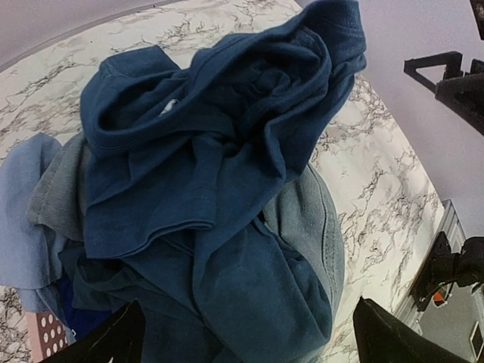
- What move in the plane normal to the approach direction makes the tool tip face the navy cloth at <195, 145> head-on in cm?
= left by 3.2, up by 4.6
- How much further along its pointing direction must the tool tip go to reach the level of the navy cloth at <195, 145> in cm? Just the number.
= 8.6
